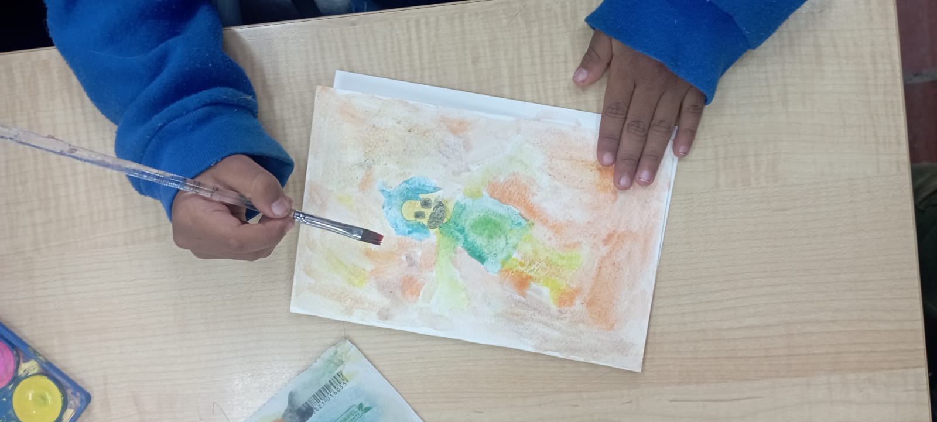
Question: Camera distance of point (208, 42)?
Answer: 44.6 cm.

Question: Camera distance of the white sheet of paper seen at (482, 145)?
Answer: 47.1 cm.

Question: Camera distance of point (878, 230)?
Answer: 46.2 cm.

Question: Camera distance of point (566, 22)?
Answer: 47.3 cm.

